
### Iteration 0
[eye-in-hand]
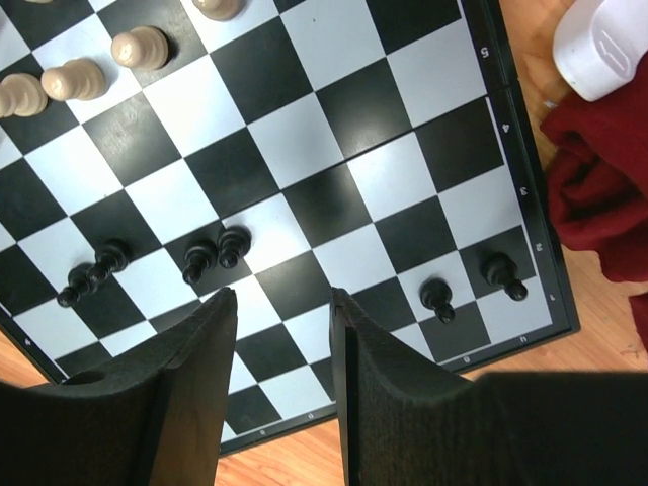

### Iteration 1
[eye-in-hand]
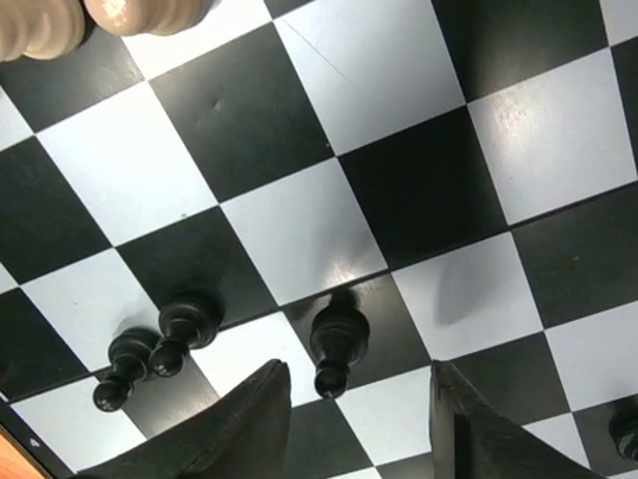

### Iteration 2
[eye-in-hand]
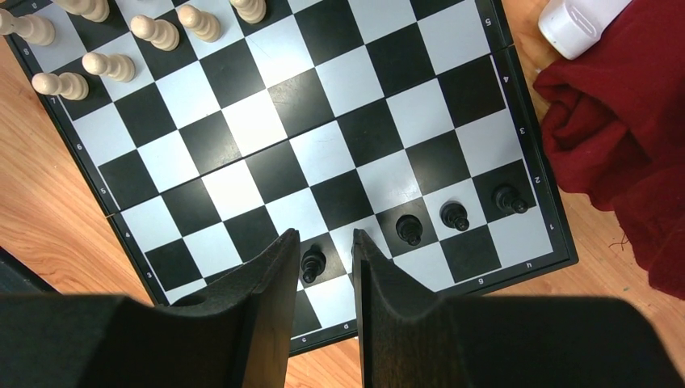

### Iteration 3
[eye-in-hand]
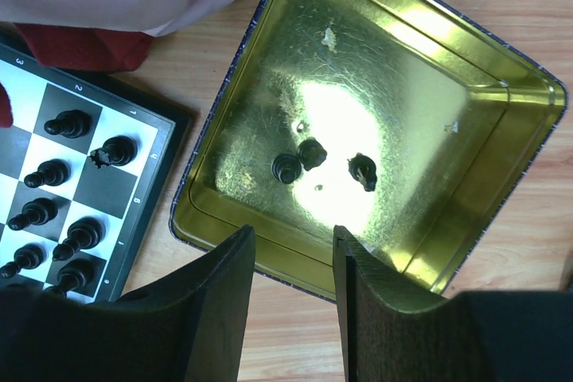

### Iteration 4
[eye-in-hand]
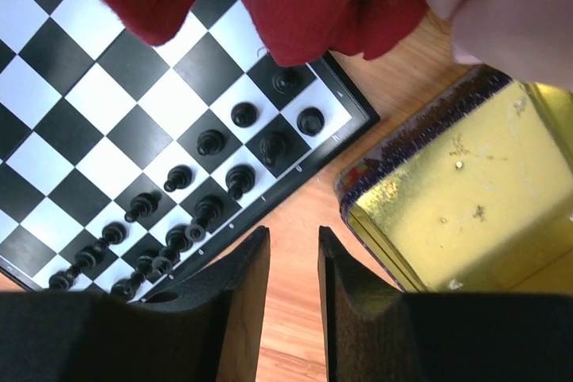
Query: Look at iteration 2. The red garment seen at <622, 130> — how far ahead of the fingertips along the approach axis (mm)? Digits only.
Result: 50
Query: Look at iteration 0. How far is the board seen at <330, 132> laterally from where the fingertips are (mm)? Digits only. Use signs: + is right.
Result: +19
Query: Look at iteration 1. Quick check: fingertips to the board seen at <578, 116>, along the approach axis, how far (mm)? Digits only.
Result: 34
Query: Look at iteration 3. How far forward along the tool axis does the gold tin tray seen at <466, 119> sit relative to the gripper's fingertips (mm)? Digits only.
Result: 105
